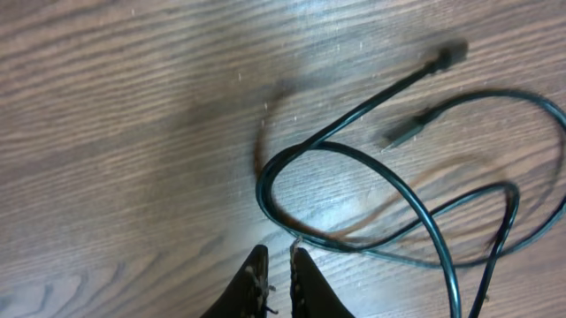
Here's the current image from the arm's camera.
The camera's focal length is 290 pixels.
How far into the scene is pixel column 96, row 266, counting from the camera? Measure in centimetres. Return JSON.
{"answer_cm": 21.5}

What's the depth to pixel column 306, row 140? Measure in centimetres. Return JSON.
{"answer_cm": 18.4}

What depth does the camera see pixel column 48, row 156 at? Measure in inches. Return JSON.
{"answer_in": 7.1}

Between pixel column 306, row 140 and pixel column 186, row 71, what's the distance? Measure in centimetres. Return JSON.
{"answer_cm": 8.3}

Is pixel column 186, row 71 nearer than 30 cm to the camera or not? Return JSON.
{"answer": true}

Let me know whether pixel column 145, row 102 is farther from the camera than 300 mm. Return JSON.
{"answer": false}

